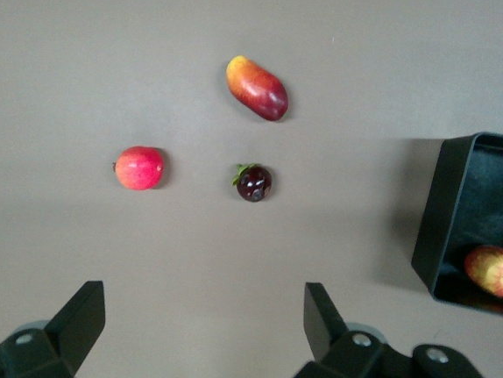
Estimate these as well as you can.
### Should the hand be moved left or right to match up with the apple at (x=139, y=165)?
Left

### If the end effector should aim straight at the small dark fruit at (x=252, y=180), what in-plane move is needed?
Right 5.3 centimetres / up 1.4 centimetres

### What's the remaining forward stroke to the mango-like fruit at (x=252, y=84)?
37.7 centimetres

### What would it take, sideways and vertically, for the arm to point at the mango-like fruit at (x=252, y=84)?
Right 5.2 centimetres / up 16.4 centimetres

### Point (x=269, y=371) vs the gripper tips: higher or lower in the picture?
Lower

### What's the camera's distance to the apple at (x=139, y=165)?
55.6 centimetres

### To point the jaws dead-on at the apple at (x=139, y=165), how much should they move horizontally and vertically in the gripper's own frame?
Left 13.1 centimetres / up 3.7 centimetres

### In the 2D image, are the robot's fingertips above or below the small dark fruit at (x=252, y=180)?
Below

